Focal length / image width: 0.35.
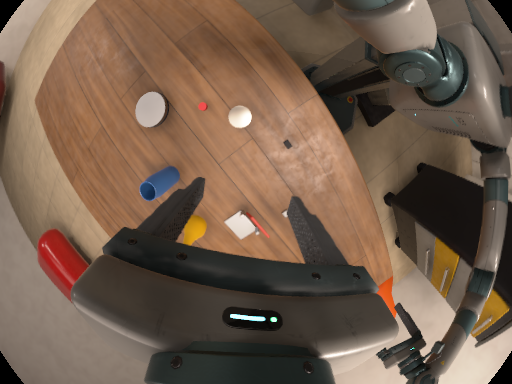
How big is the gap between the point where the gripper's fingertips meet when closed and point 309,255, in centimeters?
10.4

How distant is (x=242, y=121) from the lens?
0.524 m

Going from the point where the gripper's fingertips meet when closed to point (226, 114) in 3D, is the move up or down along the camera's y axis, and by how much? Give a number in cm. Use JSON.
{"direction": "up", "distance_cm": 24.8}

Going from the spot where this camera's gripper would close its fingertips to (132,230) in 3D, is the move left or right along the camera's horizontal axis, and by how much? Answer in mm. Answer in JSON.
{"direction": "left", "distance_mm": 48}

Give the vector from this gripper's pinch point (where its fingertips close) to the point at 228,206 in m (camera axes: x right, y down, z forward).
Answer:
(-0.087, 0.046, 0.429)

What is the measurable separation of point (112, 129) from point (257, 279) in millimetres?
764

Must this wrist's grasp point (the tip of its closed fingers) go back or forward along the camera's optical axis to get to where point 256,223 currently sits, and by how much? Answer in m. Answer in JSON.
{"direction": "forward", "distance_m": 0.333}

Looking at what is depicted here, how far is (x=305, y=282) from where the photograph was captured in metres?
0.067

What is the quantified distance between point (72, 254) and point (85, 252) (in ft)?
1.367

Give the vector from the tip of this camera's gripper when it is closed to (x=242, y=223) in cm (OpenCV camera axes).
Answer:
(-3.9, 10.9, 44.1)

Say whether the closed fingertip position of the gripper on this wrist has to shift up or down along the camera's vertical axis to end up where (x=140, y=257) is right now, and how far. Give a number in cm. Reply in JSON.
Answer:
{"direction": "down", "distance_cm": 2.1}

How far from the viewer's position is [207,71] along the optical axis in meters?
0.475

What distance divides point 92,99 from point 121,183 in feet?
1.293

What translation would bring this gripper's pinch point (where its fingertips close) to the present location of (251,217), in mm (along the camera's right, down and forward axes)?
(-3, 70, 326)

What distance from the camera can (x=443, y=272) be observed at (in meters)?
0.825

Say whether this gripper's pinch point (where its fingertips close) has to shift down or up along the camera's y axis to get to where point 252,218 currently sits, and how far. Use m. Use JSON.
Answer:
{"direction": "down", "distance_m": 0.073}

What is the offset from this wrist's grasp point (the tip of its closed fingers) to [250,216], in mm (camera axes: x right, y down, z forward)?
(-7, 69, 336)

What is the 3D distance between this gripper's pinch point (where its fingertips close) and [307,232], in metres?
0.088

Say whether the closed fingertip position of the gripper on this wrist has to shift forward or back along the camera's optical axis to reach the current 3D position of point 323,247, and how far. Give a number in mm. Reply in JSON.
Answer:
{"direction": "back", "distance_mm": 92}

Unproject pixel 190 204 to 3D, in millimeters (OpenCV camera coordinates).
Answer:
(-57, 11, 150)
